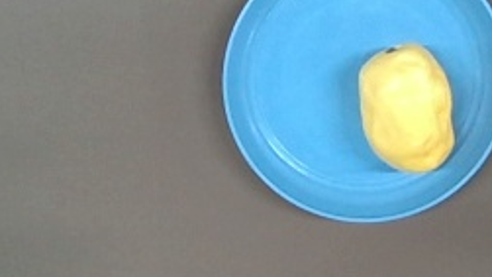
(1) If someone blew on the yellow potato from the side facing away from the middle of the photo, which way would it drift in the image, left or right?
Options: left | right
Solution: left
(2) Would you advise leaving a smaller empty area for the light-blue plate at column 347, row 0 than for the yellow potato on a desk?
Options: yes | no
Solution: no
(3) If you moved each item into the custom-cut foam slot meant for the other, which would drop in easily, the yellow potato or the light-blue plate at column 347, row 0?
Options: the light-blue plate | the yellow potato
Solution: the yellow potato
